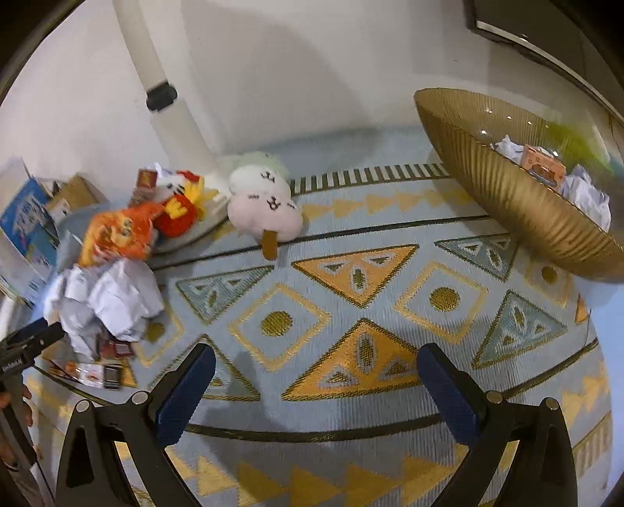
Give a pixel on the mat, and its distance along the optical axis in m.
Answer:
[363,273], 0.125 m

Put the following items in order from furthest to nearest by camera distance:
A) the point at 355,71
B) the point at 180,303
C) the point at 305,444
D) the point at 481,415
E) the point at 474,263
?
the point at 355,71 → the point at 180,303 → the point at 474,263 → the point at 305,444 → the point at 481,415

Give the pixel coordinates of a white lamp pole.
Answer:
(163, 89)

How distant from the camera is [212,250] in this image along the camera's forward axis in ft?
0.529

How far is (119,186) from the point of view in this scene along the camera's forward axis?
11.35 inches

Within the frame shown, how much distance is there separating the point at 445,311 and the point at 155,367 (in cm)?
16.4

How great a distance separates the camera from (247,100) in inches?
8.87

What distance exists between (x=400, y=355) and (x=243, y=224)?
0.112 m

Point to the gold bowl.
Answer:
[507,203]

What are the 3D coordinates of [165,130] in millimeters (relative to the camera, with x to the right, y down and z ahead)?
(-148, -144, 173)

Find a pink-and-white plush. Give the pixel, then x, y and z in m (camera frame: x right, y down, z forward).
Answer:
(264, 203), at (-0.030, -0.043, 0.137)

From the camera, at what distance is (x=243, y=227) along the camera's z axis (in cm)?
13.9

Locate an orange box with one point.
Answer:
[542, 167]

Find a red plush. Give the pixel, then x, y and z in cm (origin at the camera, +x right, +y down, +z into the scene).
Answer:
[179, 207], at (-9.7, -4.8, 14.8)

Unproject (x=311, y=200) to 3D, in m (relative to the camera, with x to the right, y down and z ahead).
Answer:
(-0.002, -0.055, 0.172)

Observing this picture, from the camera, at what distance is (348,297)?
4.69 inches

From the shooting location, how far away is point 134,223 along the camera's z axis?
120 mm

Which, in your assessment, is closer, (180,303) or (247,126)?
(180,303)

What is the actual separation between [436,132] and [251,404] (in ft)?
0.606

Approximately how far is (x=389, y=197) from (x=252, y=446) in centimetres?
17.0

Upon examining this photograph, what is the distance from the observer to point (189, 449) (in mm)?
83

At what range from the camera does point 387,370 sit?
9.5 cm

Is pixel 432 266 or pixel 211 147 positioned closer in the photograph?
pixel 432 266
